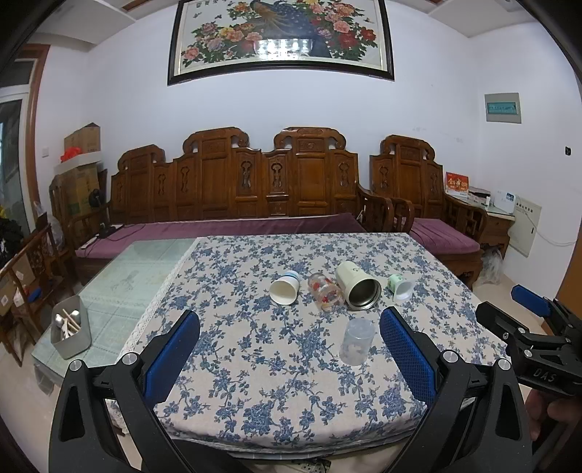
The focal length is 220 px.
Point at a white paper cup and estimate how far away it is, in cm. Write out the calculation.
Position in the image: (283, 289)
Opposite edges: (271, 284), (298, 290)
Size in the image = √((298 - 271)² + (290 - 284)²) = 28 px
True size ≈ 6.8 cm
Depth = focal length × true size / size in the image = 220 × 6.8 / 28 = 53.4 cm
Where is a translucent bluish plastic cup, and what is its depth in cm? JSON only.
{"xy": [360, 330], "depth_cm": 36.5}
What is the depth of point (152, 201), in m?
1.549
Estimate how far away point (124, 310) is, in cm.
49.8
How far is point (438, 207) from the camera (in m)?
1.573
